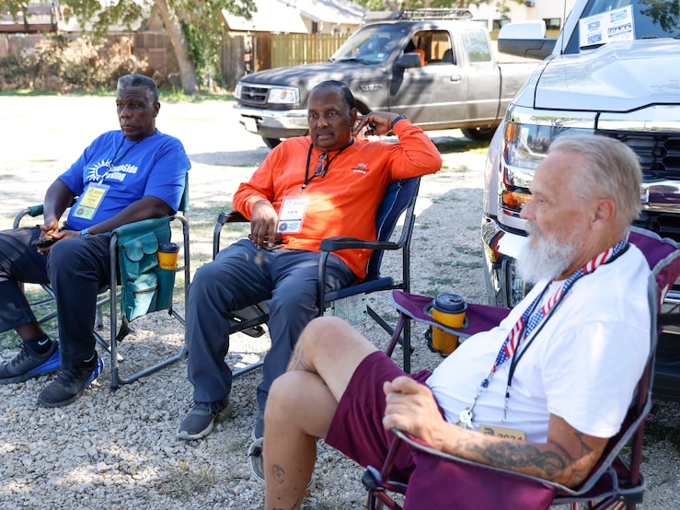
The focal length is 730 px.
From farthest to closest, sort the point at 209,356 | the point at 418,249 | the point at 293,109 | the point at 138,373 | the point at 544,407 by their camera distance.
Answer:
the point at 293,109
the point at 418,249
the point at 138,373
the point at 209,356
the point at 544,407

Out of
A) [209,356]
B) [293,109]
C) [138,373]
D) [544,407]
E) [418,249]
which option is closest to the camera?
[544,407]

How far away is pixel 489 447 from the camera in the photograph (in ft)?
6.07

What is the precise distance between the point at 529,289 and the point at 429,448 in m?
1.23

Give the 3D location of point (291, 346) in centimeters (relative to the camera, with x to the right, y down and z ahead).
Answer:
(-21, 40, 317)

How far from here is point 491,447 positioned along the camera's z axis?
6.08ft

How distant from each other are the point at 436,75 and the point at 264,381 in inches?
349

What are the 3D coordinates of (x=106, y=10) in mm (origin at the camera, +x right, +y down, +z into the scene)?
(-8243, -8617, 25590)

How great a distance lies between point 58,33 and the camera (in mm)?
30589

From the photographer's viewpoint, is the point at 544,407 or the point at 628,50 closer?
the point at 544,407

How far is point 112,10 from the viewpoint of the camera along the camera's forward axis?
25.4m

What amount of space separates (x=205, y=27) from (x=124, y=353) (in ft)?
74.5

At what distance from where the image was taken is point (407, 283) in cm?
371

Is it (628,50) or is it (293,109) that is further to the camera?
(293,109)

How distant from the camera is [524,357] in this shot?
6.52 feet

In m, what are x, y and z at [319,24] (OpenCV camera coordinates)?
(-1.10, -12.45, 39.45)

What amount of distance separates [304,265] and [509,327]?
4.64 feet

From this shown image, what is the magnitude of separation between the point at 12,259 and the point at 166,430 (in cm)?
130

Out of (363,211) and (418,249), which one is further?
(418,249)

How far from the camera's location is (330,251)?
3361mm

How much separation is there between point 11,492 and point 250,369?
1.40 m

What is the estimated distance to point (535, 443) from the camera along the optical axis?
184cm

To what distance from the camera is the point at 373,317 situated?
3.93 m
